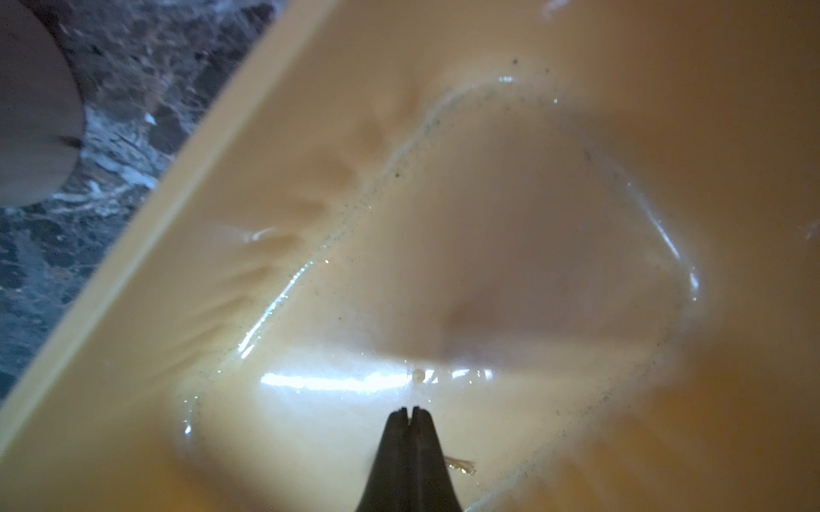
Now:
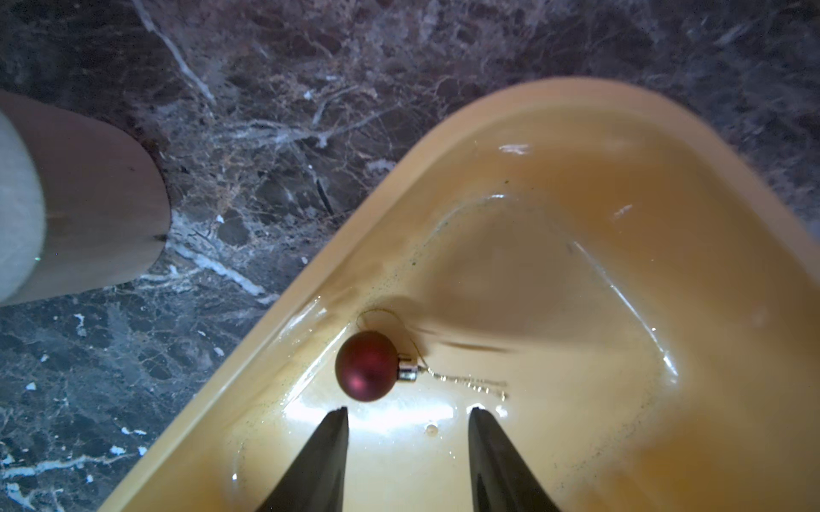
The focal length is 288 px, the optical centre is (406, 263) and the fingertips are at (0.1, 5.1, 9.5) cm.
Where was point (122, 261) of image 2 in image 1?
[12, 166]
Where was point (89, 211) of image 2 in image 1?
out of view
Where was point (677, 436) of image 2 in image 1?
[696, 374]
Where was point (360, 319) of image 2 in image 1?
[332, 247]
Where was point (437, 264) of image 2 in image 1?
[427, 177]
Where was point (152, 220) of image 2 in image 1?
[55, 114]
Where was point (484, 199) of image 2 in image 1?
[487, 88]
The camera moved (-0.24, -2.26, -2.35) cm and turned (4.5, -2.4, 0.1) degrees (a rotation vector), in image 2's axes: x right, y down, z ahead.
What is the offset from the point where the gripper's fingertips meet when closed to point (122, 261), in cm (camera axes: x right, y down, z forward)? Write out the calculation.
In image 1: (12, 166)
Lens distortion: small
With the camera's turn undone = (12, 166) rotated by (-4.5, 2.4, -0.1) degrees = (53, 196)
Shift in x = 53 - 122 = -69 px
Pixels from centre = 53 - 406 = -353 px
Depth = (focal length * move right - pixels from centre * move ahead) / shift = (288 * (-0.24) - (-353) * (-2.35)) / (-69) = (-69.12 - 829.55) / (-69) = -898.67 / (-69) = 13.0 cm
Right of the camera = (x - centre x) * depth / focal length = (122 - 406) * 13.0 / 288 = -12.8 cm
Down from the camera = (y - centre y) * depth / focal length = (261 - 263) * 13.0 / 288 = -0.1 cm
From the fingertips = (right, down, depth) - fingertips = (-12.8, -0.1, 13.0) - (0.1, 5.1, 9.5) = (-12.9, -5.2, 3.5) cm
If I closed now, would that point be between the fingertips? no
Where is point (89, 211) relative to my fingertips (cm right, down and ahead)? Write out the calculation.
In image 1: out of view, so can't triangulate
Estimated depth: about 11.0 cm
Right of the camera = (x - centre x) * depth / focal length = (89 - 406) * 11.0 / 288 = -12.1 cm
Down from the camera = (y - centre y) * depth / focal length = (211 - 263) * 11.0 / 288 = -2.0 cm
From the fingertips = (right, down, depth) - fingertips = (-12.1, -2.0, 11.0) - (0.1, 5.1, 9.5) = (-12.2, -7.1, 1.5) cm
If I closed now, would that point be between the fingertips? no
